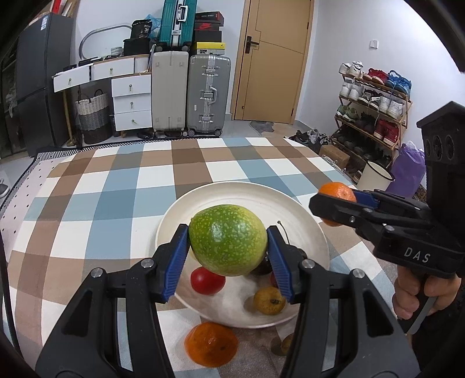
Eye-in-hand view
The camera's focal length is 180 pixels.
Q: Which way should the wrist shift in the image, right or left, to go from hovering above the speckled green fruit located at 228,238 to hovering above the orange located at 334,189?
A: right
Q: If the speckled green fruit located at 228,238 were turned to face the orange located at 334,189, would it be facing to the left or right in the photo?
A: right
